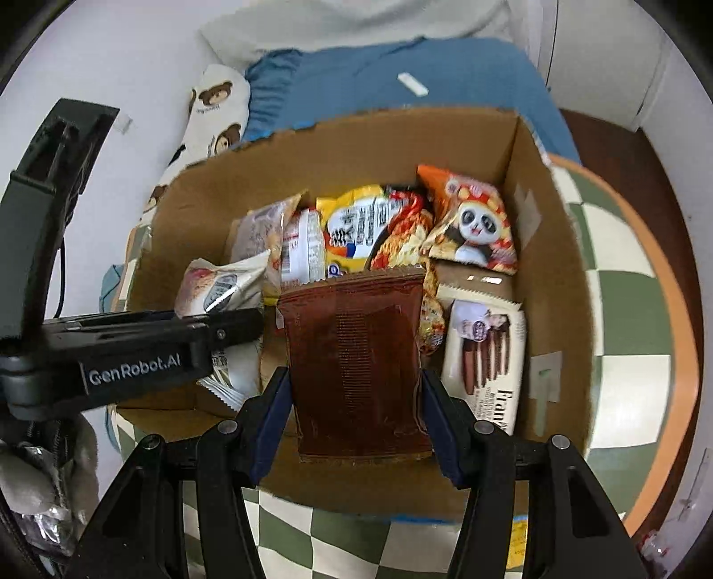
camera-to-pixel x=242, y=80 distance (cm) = 85.1
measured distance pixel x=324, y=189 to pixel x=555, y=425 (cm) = 26.1
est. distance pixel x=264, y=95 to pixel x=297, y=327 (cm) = 119.9
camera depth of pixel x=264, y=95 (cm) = 86.3
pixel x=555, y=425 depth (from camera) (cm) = 10.8
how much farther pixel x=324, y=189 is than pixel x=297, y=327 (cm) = 12.9
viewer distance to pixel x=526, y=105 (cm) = 55.9
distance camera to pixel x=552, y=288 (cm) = 13.2
